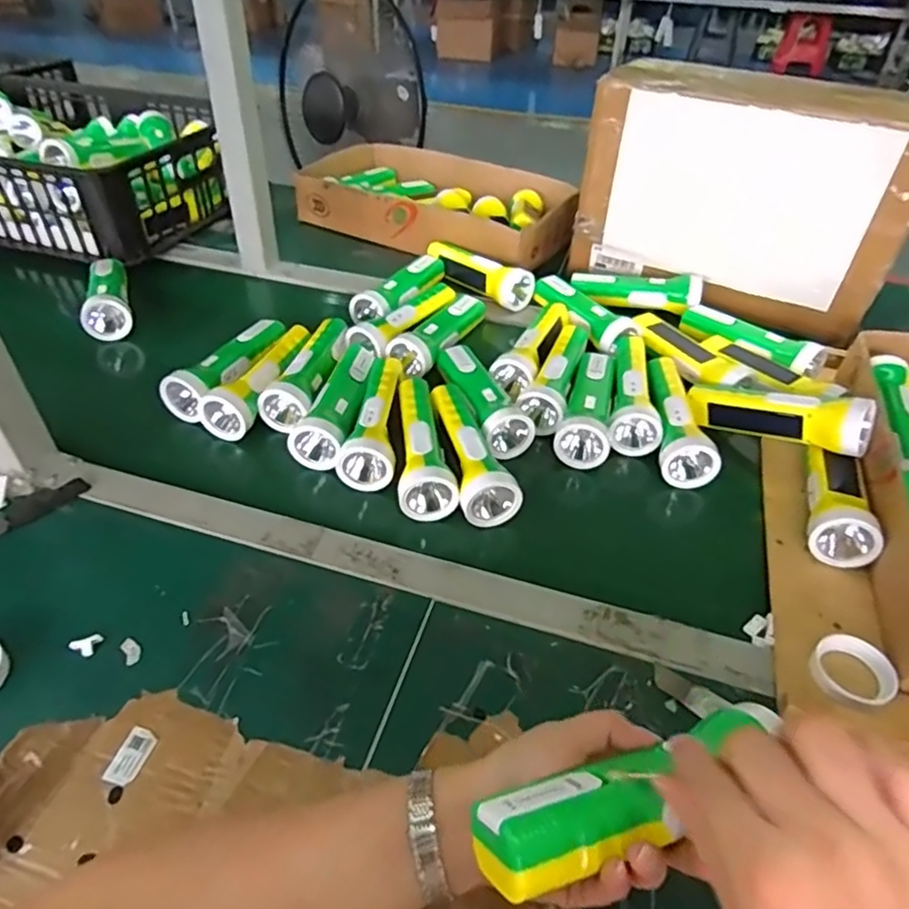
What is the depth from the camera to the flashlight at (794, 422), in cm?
62.5
